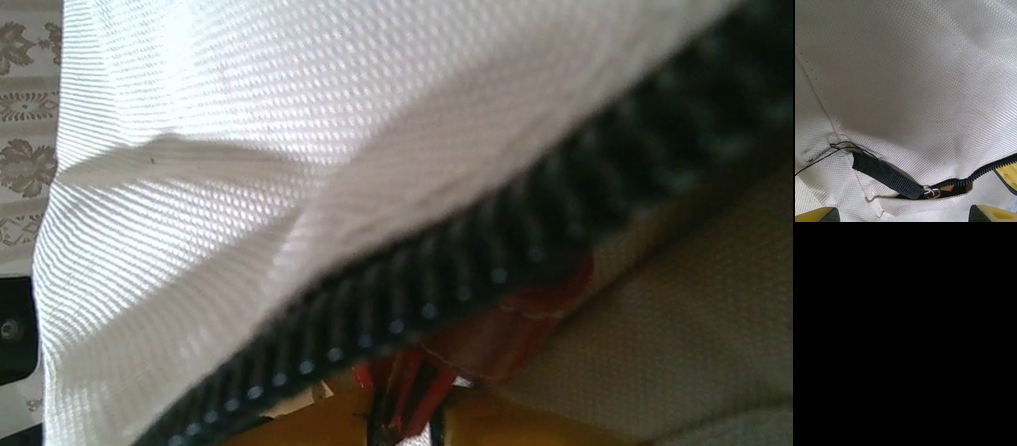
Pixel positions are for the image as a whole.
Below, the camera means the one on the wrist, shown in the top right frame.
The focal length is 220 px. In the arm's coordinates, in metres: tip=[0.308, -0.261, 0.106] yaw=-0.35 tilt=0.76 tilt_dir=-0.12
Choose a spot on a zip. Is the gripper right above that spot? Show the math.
Zip: at (1011, 161)
Where the gripper would land: (861, 187)
Gap right in the image ≈ 0.078 m
Gap up in the image ≈ 0.005 m
Image right, in the arm's axes = (cos(yaw), sin(yaw)) = (cos(-0.35), sin(-0.35)) = (0.939, -0.343)
Image up, in the arm's axes = (-sin(yaw), cos(yaw)) = (0.343, 0.939)
Move = gap right · image right + gap up · image up = 0.078 · (0.939, -0.343) + 0.005 · (0.343, 0.939) = (0.075, -0.022) m
Goal = tip + move = (0.308, -0.261) + (0.075, -0.022) = (0.383, -0.283) m
Length of the move = √(0.075² + (-0.022)²) = 0.078 m
Lined up (within 0.02 m)? 0.078 ≥ 0.02, so no
